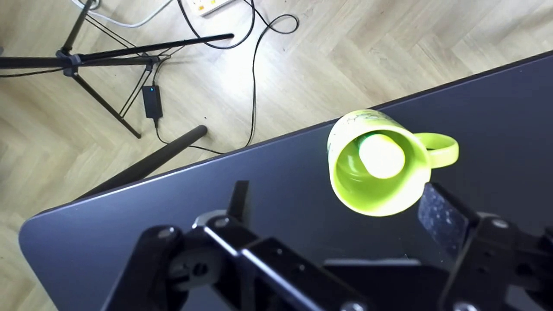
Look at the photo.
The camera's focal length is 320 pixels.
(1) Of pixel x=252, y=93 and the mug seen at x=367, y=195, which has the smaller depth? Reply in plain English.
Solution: Of the two, pixel x=252, y=93 and the mug seen at x=367, y=195, the one nearest the camera is the mug seen at x=367, y=195.
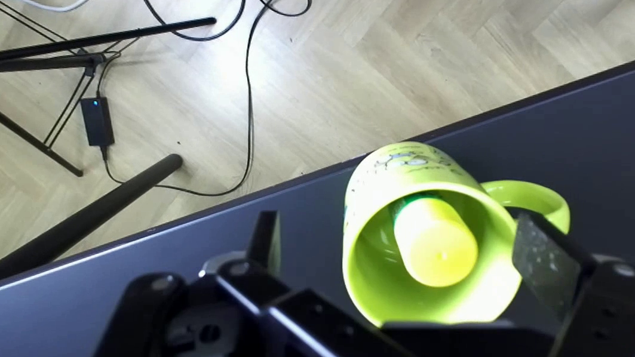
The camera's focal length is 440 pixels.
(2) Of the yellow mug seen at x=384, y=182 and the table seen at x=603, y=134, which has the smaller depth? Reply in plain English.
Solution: Of the two, the yellow mug seen at x=384, y=182 and the table seen at x=603, y=134, the one nearest the camera is the yellow mug.
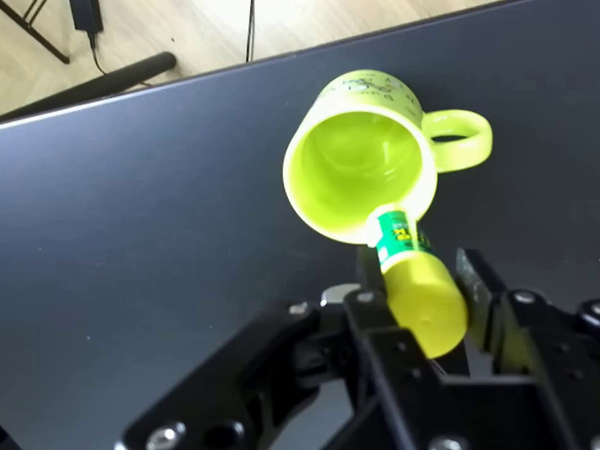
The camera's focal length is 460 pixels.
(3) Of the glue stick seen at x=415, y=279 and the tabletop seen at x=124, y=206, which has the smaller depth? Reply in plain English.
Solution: Of the two, the glue stick seen at x=415, y=279 and the tabletop seen at x=124, y=206, the one nearest the camera is the glue stick.
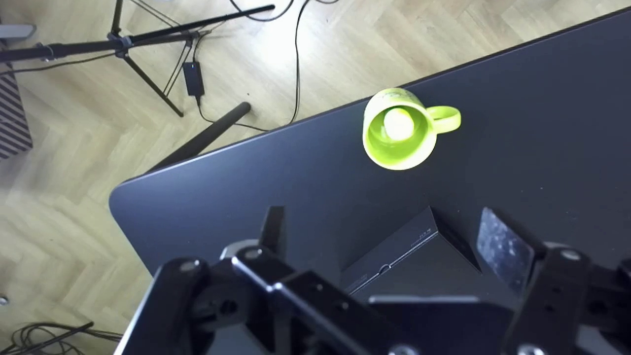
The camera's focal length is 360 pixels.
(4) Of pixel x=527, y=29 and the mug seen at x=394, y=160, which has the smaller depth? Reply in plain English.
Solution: Of the two, pixel x=527, y=29 and the mug seen at x=394, y=160, the one nearest the camera is the mug seen at x=394, y=160.
